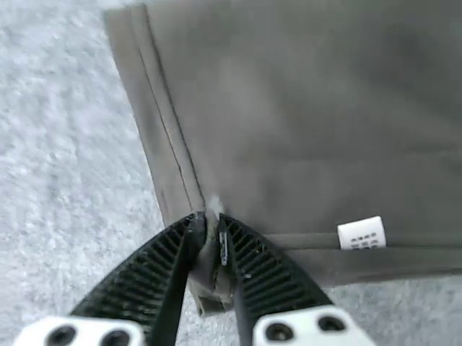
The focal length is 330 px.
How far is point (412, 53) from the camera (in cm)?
14.6
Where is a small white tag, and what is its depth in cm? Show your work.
Location: (361, 232)
Edges: (339, 238), (384, 231)
Size in the image = √((384 − 339)² + (238 − 231)²) = 46 px
Actual size ≈ 2.1 cm
Depth = focal length × actual size ÷ size in the image = 330 × 2.1 ÷ 46 = 15.1 cm
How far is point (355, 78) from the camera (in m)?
0.147
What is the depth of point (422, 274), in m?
0.155
